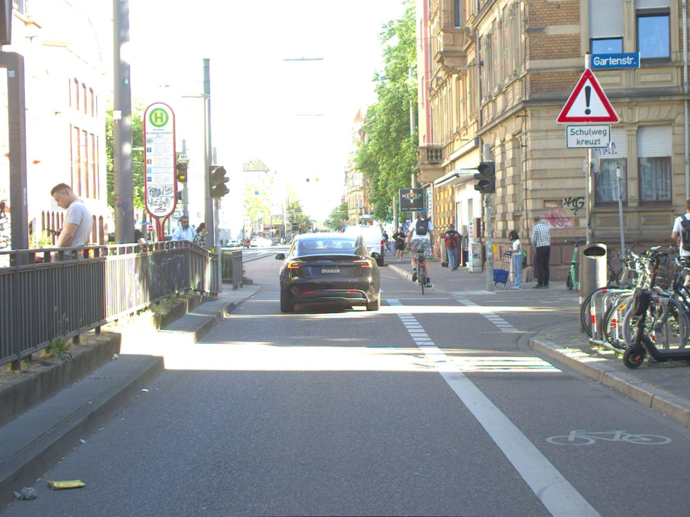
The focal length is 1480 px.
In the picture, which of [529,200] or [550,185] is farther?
[529,200]

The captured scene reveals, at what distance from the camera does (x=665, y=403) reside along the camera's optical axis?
499 inches

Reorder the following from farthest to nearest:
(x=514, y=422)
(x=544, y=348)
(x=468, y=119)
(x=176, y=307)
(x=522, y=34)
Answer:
(x=468, y=119) > (x=522, y=34) > (x=176, y=307) > (x=544, y=348) > (x=514, y=422)

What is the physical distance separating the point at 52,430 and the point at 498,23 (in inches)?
1565

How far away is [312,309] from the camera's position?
27.9 metres

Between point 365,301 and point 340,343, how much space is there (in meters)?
6.25

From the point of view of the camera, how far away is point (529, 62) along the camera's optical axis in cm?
4129

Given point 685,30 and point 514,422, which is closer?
point 514,422

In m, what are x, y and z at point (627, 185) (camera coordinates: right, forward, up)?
(7.43, 38.85, 1.92)

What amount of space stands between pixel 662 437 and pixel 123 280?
776 cm

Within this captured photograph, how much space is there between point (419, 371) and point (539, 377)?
4.71 feet

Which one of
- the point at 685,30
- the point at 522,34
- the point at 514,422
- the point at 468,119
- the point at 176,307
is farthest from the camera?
the point at 468,119

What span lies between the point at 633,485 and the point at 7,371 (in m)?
5.12

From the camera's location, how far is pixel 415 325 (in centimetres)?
2332

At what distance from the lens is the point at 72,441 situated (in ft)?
33.3

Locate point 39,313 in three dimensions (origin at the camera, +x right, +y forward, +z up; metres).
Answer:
(-2.51, 12.15, -0.45)

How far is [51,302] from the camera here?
12773mm

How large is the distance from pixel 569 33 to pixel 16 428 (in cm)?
2996

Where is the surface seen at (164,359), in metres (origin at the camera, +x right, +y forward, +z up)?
(-1.96, 16.06, -1.09)

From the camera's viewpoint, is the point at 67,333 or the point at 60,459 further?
the point at 67,333

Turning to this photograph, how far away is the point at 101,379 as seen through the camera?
13.9 meters

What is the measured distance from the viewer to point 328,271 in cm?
2601

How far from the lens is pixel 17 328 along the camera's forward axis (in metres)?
11.4
